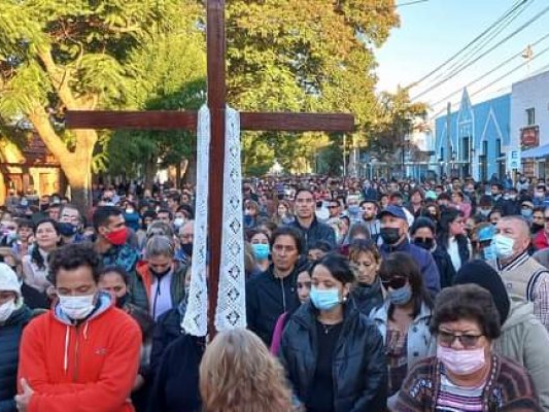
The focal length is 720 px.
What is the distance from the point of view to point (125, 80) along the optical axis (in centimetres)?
1583

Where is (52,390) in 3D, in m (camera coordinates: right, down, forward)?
(-1.04, 0.87, 3.40)

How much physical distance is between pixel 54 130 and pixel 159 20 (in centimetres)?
436

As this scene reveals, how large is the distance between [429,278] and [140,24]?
452 inches

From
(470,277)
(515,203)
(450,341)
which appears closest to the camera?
(450,341)

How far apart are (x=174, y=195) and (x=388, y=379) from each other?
47.5 feet

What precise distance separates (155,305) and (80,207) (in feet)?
40.0

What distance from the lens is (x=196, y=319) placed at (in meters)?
3.84

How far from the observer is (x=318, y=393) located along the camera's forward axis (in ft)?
12.5

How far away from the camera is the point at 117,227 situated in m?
6.49

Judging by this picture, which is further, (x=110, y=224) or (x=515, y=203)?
(x=515, y=203)

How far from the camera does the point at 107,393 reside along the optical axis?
11.2 ft

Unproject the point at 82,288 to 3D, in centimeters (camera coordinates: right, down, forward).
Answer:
(-95, 41, 358)

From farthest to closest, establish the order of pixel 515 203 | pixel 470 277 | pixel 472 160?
pixel 472 160, pixel 515 203, pixel 470 277

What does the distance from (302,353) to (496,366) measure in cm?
115

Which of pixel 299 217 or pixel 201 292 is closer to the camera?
pixel 201 292

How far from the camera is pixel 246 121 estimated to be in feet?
13.5

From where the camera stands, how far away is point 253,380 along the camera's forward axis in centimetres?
262

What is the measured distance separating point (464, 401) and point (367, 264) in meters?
2.43

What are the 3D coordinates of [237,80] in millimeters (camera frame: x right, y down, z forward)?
(-1292, -4361, 25194)

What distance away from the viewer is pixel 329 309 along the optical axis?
3.98 m

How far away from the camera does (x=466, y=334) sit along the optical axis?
9.80 ft

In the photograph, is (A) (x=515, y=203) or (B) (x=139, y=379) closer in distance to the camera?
(B) (x=139, y=379)
